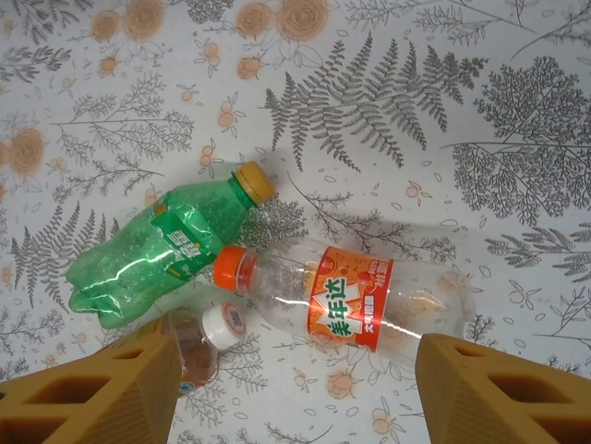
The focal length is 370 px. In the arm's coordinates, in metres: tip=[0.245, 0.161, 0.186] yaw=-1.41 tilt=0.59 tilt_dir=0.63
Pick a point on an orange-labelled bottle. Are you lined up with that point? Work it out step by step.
Orange-labelled bottle: pixel (360, 301)
Going straight down, the gripper lands at: (358, 295)
Gap right in the image ≈ 0.001 m
Gap up in the image ≈ -0.003 m
Image right, in the arm's axes = (cos(yaw), sin(yaw)) = (cos(-1.41), sin(-1.41)) = (0.160, -0.987)
Image up, in the arm's axes = (-sin(yaw), cos(yaw)) = (0.987, 0.160)
Move = gap right × image right + gap up × image up = 0.001 × (0.160, -0.987) + (-0.003) × (0.987, 0.160) = (-0.003, -0.001) m
Target = tip + move = (0.245, 0.161) + (-0.003, -0.001) = (0.242, 0.160) m
Length of the move = √((-0.003)² + (-0.001)²) = 0.003 m
Lined up (within 0.02 m)? 0.003 < 0.02, so yes
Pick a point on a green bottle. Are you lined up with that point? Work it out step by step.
Green bottle: pixel (152, 254)
Going straight down, the gripper lands at: (358, 295)
Gap right in the image ≈ -0.135 m
Gap up in the image ≈ 0.022 m
Image right, in the arm's axes = (cos(yaw), sin(yaw)) = (cos(-1.41), sin(-1.41)) = (0.160, -0.987)
Image up, in the arm's axes = (-sin(yaw), cos(yaw)) = (0.987, 0.160)
Move = gap right × image right + gap up × image up = -0.135 × (0.160, -0.987) + 0.022 × (0.987, 0.160) = (0.000, 0.137) m
Target = tip + move = (0.245, 0.161) + (0.000, 0.137) = (0.245, 0.298) m
Length of the move = √(0.000² + 0.137²) = 0.137 m
Lined up (within 0.02 m)? 0.137 ≥ 0.02, so no
